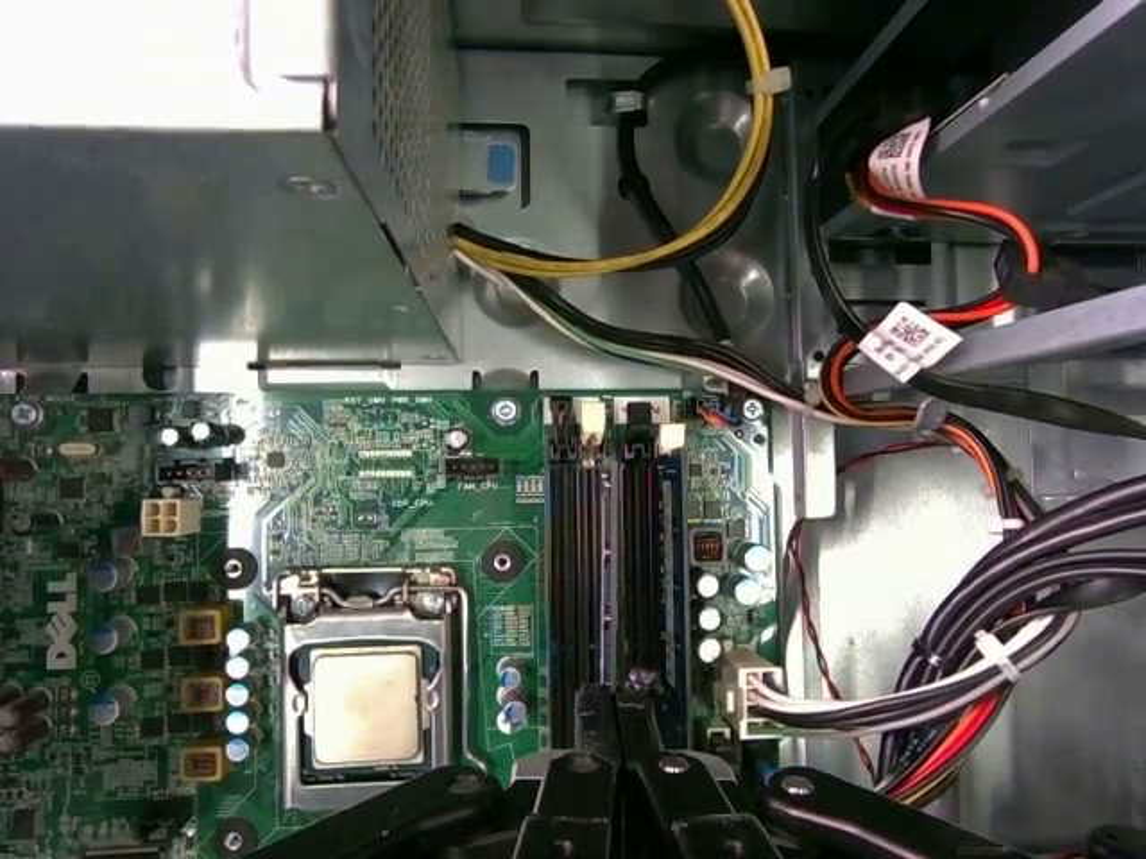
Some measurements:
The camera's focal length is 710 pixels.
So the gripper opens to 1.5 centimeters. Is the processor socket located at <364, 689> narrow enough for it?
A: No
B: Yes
A

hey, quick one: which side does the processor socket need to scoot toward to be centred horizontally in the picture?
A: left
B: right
B

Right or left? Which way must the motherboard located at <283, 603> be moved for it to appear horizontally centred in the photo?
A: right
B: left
A

